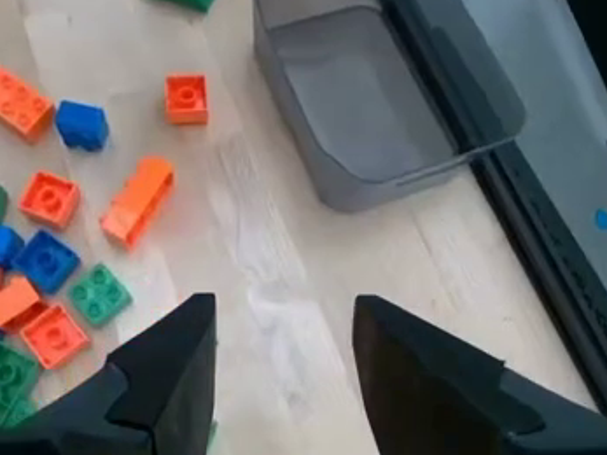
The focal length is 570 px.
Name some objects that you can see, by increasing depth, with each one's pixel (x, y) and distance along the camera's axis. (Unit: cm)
- orange toy brick: [53, 336]; 37.4 cm
- green toy brick: [98, 296]; 38.5 cm
- blue toy brick: [46, 259]; 39.1 cm
- orange toy brick: [132, 210]; 39.3 cm
- orange toy brick: [53, 200]; 40.0 cm
- blue toy brick: [84, 126]; 41.2 cm
- orange toy brick: [186, 95]; 44.0 cm

